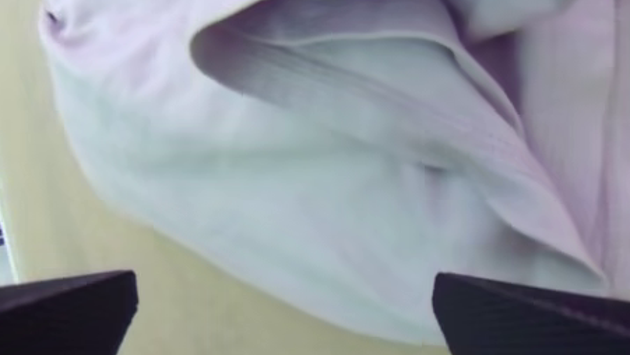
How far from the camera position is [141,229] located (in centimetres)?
33.5

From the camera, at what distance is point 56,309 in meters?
0.070

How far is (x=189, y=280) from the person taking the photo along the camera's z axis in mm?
312

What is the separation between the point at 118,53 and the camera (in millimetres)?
203

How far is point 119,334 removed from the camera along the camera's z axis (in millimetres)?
94

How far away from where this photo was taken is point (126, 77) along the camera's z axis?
19.8 cm

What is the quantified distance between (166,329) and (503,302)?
32.4 cm

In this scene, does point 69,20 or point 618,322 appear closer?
point 618,322

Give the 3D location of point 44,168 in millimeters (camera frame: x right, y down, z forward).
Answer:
(-278, -8, 438)

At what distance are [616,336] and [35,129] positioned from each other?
20.03 inches

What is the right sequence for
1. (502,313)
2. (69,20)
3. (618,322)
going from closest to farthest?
(618,322), (502,313), (69,20)

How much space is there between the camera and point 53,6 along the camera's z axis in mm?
231

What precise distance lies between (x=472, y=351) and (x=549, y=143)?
7.5 cm

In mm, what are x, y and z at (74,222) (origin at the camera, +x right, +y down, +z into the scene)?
(-228, 45, 416)

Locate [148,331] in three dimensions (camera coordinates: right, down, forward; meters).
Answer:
(-0.137, 0.130, 0.370)

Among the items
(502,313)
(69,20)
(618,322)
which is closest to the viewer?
(618,322)

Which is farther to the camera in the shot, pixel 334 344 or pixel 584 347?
pixel 334 344

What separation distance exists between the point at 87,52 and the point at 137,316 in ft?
0.812

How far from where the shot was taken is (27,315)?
0.204 feet

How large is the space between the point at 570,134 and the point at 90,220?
0.381 meters

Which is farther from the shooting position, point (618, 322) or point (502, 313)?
point (502, 313)

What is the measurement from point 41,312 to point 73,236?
0.409 metres

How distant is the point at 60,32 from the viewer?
224 mm
